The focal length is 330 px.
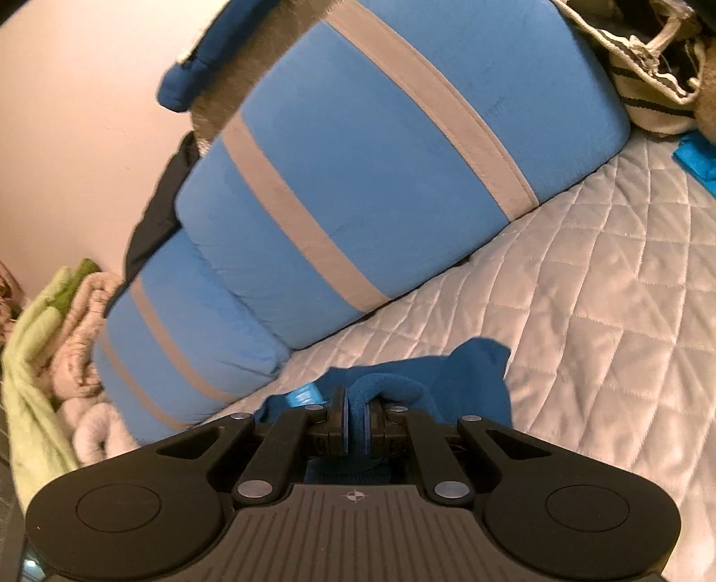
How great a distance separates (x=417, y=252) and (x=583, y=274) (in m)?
0.19

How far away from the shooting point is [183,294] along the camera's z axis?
51.9cm

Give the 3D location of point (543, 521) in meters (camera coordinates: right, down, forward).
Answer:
(0.033, 0.036, 0.043)

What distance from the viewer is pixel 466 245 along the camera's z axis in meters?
0.35

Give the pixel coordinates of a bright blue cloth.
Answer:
[698,161]

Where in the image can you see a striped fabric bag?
[648, 67]

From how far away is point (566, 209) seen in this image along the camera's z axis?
277 mm

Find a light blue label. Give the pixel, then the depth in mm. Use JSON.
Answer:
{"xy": [307, 394], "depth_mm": 410}

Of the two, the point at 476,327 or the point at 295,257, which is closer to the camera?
the point at 476,327

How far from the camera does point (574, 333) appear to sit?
8.33 inches

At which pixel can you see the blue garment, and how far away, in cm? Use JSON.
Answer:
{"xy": [470, 376], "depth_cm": 22.4}

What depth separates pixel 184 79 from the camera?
0.34m

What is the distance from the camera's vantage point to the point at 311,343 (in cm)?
51.1

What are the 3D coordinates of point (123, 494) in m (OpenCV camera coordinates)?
(-0.043, 0.035, 0.046)

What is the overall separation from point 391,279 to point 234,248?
0.718 ft

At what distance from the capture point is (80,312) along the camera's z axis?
0.80m

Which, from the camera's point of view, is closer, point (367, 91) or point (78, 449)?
point (367, 91)

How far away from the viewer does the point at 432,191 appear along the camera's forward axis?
32.6cm

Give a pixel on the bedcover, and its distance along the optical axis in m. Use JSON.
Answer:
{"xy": [603, 313], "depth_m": 0.197}

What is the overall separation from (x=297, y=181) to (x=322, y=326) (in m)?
0.20

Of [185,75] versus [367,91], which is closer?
[367,91]

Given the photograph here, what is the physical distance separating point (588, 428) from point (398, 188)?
11.14 inches
